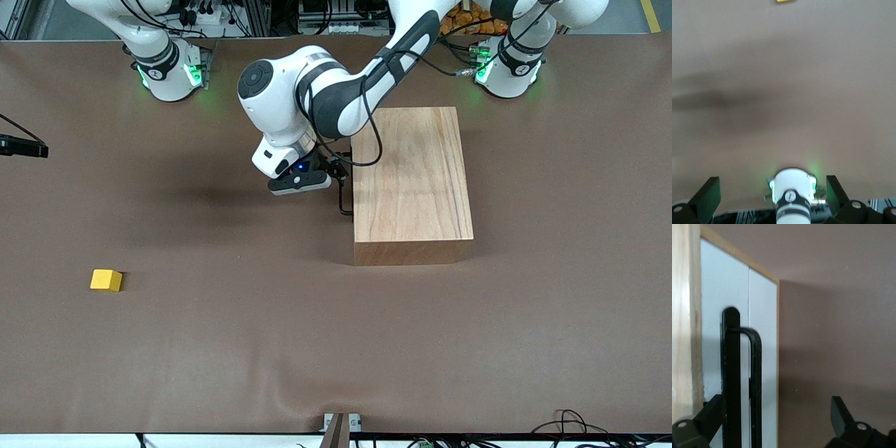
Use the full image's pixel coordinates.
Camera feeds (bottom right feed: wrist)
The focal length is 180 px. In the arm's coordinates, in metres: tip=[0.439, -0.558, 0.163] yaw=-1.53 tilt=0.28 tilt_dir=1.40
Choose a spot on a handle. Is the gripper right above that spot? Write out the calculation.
Handle: at (754, 383)
Going straight down, the gripper lands at: (809, 369)
Gap right in the picture: about -0.026 m
Gap up in the picture: about 0.018 m, ignoring height (the point only appears below the landing spot because of the viewpoint)
Picture right, in the arm's axes = (cos(yaw), sin(yaw)) = (cos(-1.53), sin(-1.53)) = (0.041, -0.999)
Picture up, in the arm's axes = (-sin(yaw), cos(yaw)) = (0.999, 0.041)
Move = gap right * picture right + gap up * picture up = -0.026 * (0.041, -0.999) + 0.018 * (0.999, 0.041) = (0.017, 0.027) m
Target = tip + move = (0.439, -0.558) + (0.017, 0.027) = (0.456, -0.531) m
Length of the move = sqrt(0.017^2 + 0.027^2) = 0.032 m
Lined up (within 0.02 m)? 0.032 >= 0.02, so no
